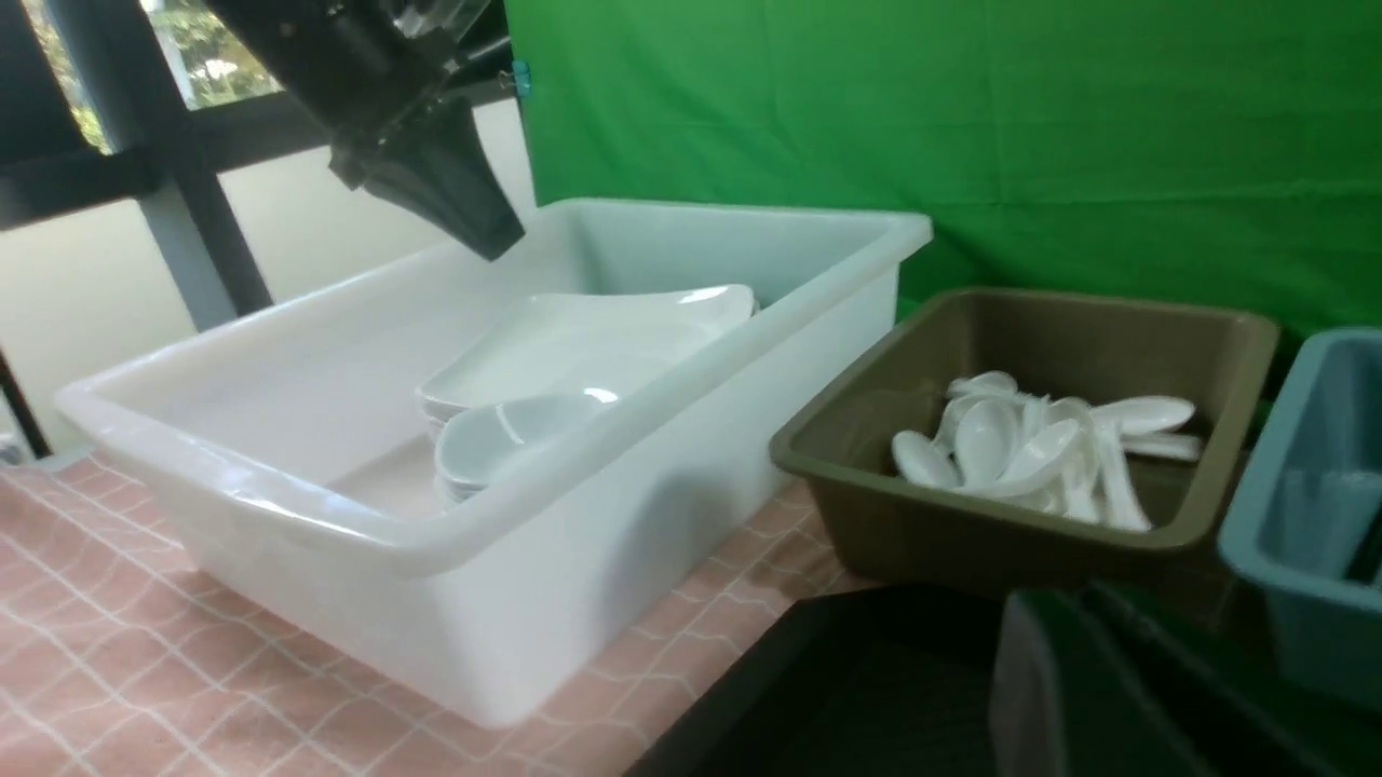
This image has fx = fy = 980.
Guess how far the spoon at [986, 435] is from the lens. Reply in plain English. It's roughly 64.8 cm from the lens.
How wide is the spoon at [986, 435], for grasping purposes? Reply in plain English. Something like 4.3 cm.
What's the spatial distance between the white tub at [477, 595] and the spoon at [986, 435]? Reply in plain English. I get 35.2 cm.
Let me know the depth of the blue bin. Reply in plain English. 53.0 cm, roughly.
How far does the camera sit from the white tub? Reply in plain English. Looks like 46.3 cm.
